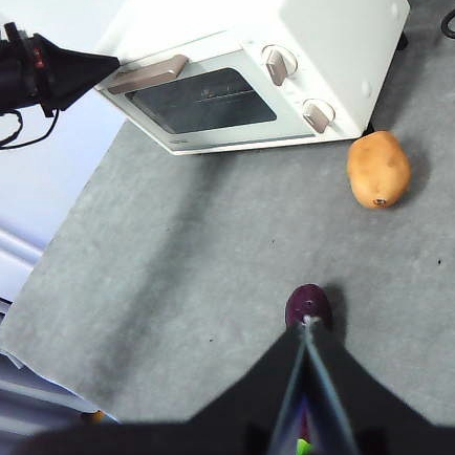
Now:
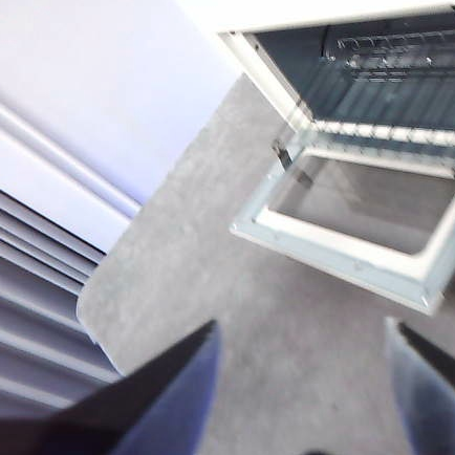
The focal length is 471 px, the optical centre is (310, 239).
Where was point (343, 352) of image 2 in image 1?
[216, 302]
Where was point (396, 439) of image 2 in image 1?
[254, 346]
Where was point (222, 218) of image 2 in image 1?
[119, 232]
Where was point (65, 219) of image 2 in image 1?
out of view
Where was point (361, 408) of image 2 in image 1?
[229, 335]
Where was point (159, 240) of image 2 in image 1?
[67, 264]
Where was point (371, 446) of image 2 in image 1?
[237, 357]
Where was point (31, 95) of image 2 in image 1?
out of view
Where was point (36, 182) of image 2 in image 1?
out of view
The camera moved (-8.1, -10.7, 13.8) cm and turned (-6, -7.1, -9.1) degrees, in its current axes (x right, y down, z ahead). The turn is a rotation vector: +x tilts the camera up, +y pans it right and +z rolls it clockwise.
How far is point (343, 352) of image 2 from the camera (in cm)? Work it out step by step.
In image 1: (216, 302)
Lens distortion: small
With the camera's turn undone = (216, 302) rotated by (6, 7.1, 9.1) degrees = (271, 241)
Shift in y = 241 - 352 = -111 px
Pixels from centre = 241 - 239 = 2 px
Depth = (focal length · move down - pixels from centre · move ahead) / shift = (471 · (-10.7) - 2 · 13.8) / (-111) = (-5039.7 - 27.6) / (-111) = -5067.3 / (-111) = 45.7 cm
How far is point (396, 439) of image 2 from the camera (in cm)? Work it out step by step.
In image 1: (254, 346)
Lens distortion: small
With the camera's turn undone = (254, 346) rotated by (6, 7.1, 9.1) degrees = (301, 289)
Shift in y = 289 - 439 = -150 px
Pixels from centre = 289 - 239 = 50 px
Depth = (focal length · move down - pixels from centre · move ahead) / shift = (471 · (-10.7) - 50 · 13.8) / (-150) = (-5039.7 - 690) / (-150) = -5729.7 / (-150) = 38.2 cm
